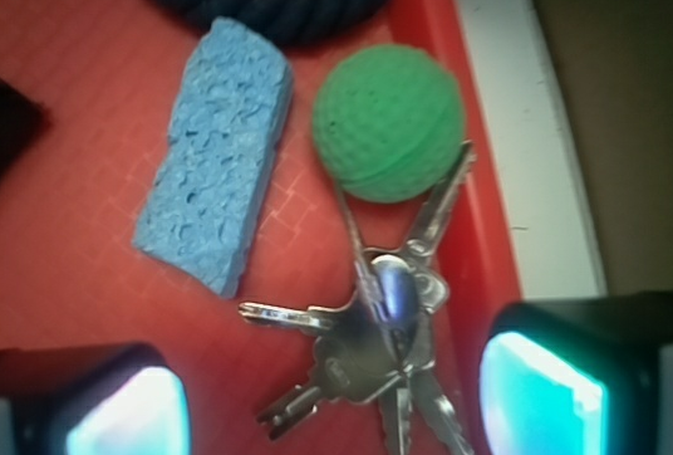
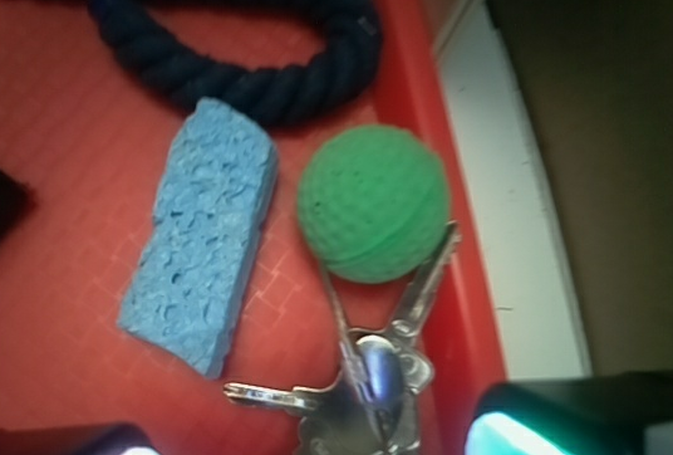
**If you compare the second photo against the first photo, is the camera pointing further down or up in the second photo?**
Up.

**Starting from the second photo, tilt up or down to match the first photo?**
Down.

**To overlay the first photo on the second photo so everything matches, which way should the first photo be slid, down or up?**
Down.

